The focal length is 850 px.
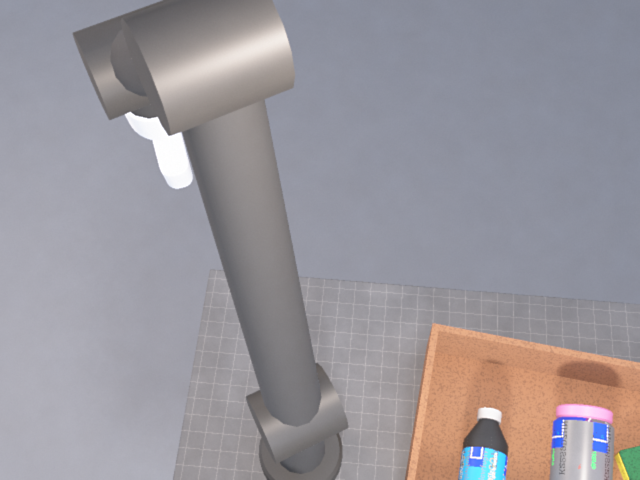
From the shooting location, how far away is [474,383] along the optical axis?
1134 millimetres

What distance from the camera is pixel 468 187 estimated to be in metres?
2.02

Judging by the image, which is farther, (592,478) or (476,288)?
(476,288)

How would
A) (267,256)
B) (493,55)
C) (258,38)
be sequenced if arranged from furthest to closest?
(493,55), (267,256), (258,38)

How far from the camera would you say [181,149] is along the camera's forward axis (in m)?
0.87

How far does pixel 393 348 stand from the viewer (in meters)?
1.16

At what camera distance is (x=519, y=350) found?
1.09m

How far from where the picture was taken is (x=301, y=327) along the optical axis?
774mm

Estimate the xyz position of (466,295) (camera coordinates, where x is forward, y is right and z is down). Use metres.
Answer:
(1.201, 0.207, 0.078)

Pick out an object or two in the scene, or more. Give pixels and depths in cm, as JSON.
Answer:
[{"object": "bottle", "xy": [484, 449], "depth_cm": 103.5}]

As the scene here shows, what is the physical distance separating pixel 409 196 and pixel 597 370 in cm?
96.4

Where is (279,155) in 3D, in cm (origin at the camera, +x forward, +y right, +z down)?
(207.0, -9.9, -20.6)

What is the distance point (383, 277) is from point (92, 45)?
4.178 feet

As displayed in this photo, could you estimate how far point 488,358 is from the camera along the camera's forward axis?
1.14 meters

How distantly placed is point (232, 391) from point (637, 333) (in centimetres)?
56.0

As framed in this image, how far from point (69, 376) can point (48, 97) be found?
0.77m

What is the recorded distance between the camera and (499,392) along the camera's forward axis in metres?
1.13

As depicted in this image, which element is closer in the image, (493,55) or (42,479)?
(42,479)
